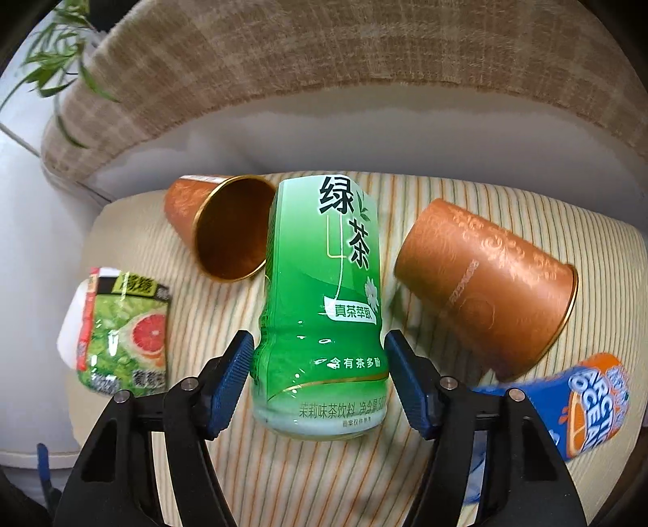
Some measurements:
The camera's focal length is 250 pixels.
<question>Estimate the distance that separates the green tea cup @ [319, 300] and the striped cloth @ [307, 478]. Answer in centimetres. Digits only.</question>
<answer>13.6</answer>
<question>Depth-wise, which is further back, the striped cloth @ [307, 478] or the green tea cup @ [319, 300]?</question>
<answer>striped cloth</answer>
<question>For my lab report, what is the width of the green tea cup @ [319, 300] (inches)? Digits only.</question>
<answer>2.0</answer>
